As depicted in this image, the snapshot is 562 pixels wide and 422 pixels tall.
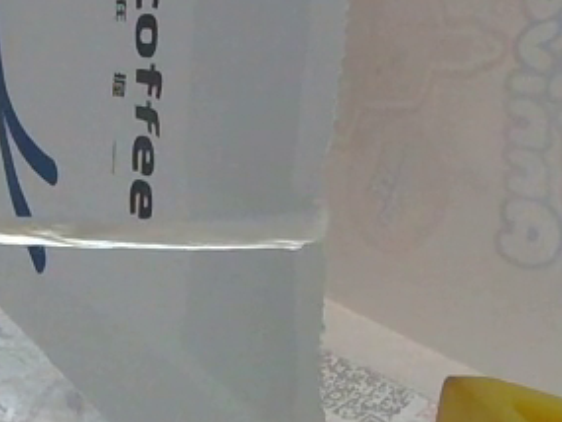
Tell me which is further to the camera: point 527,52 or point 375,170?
point 375,170

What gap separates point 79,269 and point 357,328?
11.5cm

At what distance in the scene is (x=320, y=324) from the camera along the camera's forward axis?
0.109 m

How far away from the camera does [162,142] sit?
0.155m

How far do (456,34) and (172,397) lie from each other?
0.156 m

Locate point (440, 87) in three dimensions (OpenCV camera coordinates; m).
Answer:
(0.052, -0.041, 0.258)

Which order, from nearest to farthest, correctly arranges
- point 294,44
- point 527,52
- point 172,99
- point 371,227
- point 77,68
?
1. point 294,44
2. point 172,99
3. point 77,68
4. point 527,52
5. point 371,227

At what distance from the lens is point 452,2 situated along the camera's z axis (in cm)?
25.5

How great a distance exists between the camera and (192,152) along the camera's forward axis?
0.144m

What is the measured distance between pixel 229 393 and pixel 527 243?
0.414 ft

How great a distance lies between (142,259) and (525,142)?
0.418 feet

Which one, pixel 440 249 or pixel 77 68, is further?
pixel 440 249

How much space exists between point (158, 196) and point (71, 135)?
1.94 inches

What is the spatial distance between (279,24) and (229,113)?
0.020 meters

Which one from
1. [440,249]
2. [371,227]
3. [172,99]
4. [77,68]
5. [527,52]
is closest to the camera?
[172,99]

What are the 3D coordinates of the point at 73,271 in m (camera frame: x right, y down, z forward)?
(-0.053, 0.015, 0.195)

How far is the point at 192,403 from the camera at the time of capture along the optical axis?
0.487ft

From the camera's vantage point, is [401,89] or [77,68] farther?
[401,89]

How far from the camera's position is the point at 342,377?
200mm

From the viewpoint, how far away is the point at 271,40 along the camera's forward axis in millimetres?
117

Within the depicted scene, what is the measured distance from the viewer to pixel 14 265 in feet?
0.781

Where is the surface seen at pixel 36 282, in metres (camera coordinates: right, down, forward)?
(-0.071, 0.021, 0.222)

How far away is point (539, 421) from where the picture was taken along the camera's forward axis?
3.31 inches
